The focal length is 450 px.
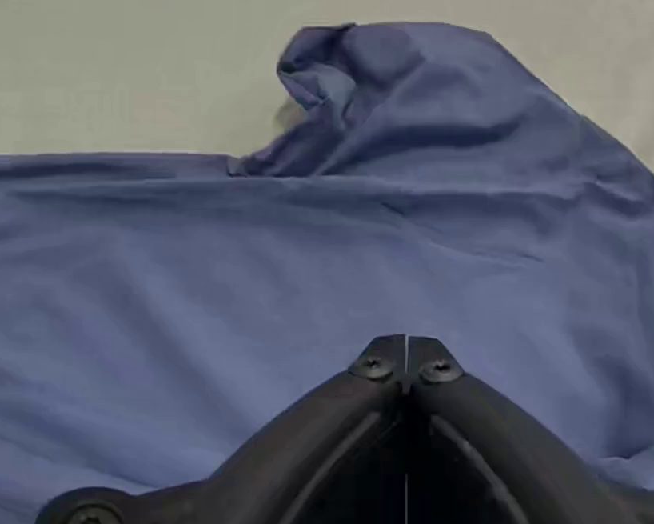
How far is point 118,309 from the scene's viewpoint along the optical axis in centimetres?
22.4

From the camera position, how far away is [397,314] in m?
0.197

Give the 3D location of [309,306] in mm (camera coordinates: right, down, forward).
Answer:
(-8, 20, 208)

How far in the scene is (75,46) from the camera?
0.394m

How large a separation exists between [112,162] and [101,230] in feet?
0.178

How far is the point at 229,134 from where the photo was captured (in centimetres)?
28.3

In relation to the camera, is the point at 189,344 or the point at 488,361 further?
the point at 189,344

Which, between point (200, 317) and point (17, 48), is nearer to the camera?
point (200, 317)

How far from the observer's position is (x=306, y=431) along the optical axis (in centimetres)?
8.6

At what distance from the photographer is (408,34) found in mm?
264

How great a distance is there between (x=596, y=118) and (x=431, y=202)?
133 mm

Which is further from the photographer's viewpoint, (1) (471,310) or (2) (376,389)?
(1) (471,310)

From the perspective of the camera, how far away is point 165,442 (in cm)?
18.4

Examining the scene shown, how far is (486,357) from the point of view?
0.179 metres

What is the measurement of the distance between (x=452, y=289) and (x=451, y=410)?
116mm

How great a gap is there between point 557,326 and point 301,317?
0.365ft

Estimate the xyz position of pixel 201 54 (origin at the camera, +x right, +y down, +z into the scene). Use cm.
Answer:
(-11.1, -16.6, 34.5)

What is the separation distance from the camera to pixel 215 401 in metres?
0.191

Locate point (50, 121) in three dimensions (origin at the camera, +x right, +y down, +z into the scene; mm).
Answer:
(-233, -99, 324)

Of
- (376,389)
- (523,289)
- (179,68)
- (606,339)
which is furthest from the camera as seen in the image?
(179,68)

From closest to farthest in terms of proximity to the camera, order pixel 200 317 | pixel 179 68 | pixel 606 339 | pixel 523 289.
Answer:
pixel 606 339 → pixel 523 289 → pixel 200 317 → pixel 179 68

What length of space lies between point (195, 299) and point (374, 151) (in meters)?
0.123

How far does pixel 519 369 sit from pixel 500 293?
1.44 inches
